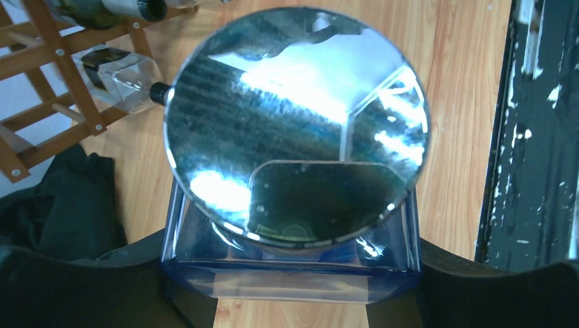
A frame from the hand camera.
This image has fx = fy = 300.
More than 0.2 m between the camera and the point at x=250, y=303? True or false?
True
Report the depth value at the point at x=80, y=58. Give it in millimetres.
Approximately 402 mm
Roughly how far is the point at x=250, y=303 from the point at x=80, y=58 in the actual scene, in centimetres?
Approximately 40.6 cm
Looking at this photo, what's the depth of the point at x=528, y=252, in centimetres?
Approximately 27.6 cm
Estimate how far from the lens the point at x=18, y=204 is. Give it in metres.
Approximately 0.474 m
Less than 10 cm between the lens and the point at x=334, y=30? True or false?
True
